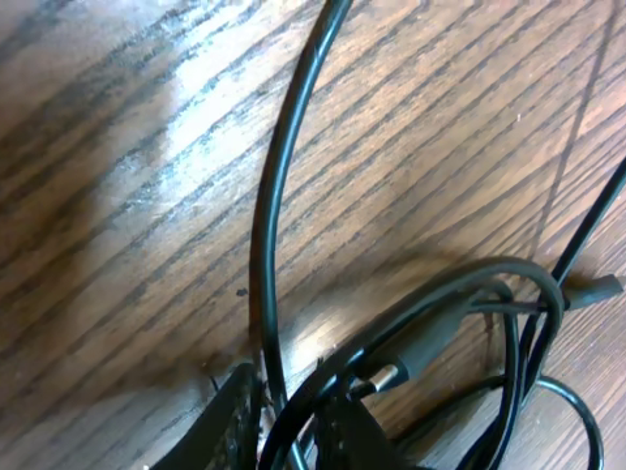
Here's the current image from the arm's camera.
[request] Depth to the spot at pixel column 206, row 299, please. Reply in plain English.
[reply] The spot at pixel column 206, row 299 lies at roughly 9.2 centimeters from the camera.
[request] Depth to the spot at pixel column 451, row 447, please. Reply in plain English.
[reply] The spot at pixel column 451, row 447 lies at roughly 16.6 centimeters from the camera.
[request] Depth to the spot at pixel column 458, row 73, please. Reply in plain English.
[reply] The spot at pixel column 458, row 73 lies at roughly 10.8 centimeters from the camera.
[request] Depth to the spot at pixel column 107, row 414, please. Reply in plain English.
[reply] The spot at pixel column 107, row 414 lies at roughly 8.9 centimeters from the camera.
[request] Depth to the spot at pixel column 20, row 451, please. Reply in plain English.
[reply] The spot at pixel column 20, row 451 lies at roughly 8.2 centimeters from the camera.
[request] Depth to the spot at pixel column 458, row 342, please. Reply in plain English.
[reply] The spot at pixel column 458, row 342 lies at roughly 14.6 centimeters from the camera.
